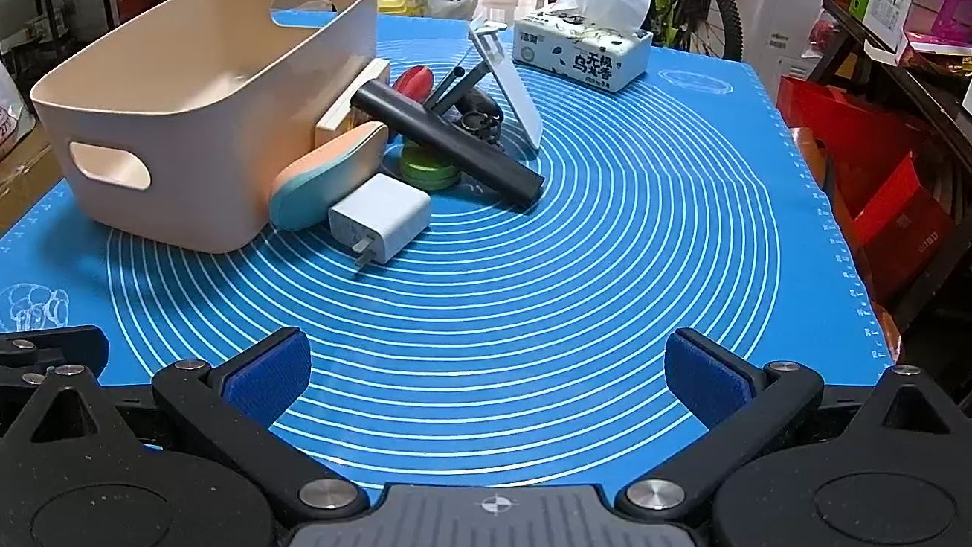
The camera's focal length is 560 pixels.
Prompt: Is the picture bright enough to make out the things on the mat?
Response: Yes, it's well lit.

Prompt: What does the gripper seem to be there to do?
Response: Probably pick up or sort tabletop items.

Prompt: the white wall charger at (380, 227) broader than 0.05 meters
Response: Yes.

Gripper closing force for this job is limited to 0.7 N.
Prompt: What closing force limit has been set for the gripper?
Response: The closing force limit is 0.7 N.

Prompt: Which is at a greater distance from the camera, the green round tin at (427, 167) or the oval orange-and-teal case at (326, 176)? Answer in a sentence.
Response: The farther one is the green round tin.

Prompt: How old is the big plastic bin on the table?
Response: The photo can't tell me how old the bin is.

